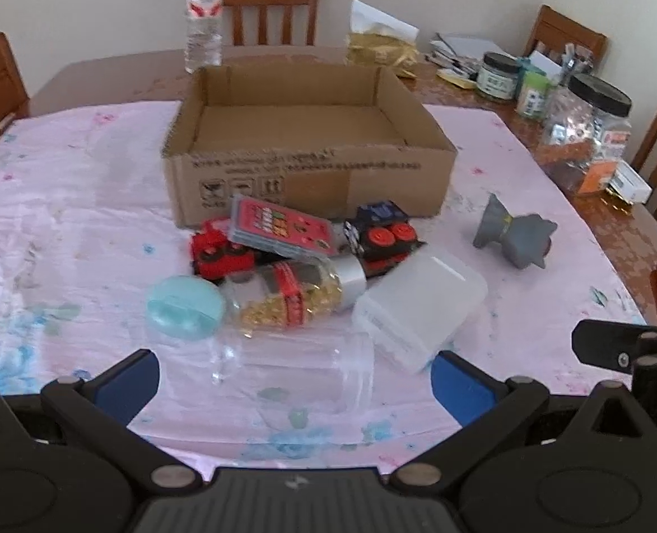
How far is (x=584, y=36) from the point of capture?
1.101 metres

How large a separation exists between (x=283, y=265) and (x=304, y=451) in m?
0.122

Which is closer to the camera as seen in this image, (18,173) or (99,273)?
(99,273)

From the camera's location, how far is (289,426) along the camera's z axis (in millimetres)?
245

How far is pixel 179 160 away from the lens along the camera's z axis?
0.305 m

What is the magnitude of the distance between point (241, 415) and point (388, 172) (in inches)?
8.97

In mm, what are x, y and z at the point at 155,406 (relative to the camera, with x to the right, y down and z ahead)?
(-109, 91, 240)

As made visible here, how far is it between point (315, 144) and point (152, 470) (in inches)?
17.04

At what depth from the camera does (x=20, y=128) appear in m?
0.478

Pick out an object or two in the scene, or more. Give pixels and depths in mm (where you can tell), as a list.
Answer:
- pink floral cloth (49, 226): 337 mm
- water bottle (204, 14)
- grey toy animal (517, 237): 348 mm

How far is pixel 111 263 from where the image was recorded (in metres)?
0.320

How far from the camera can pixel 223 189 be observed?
333 millimetres

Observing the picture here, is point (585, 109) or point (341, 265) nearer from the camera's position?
point (341, 265)

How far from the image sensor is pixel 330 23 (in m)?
1.333

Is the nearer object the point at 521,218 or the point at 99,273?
the point at 99,273

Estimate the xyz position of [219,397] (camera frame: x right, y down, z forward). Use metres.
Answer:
(-0.068, 0.085, 0.252)

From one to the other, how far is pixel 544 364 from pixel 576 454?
26.6cm

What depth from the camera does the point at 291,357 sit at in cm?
28.1
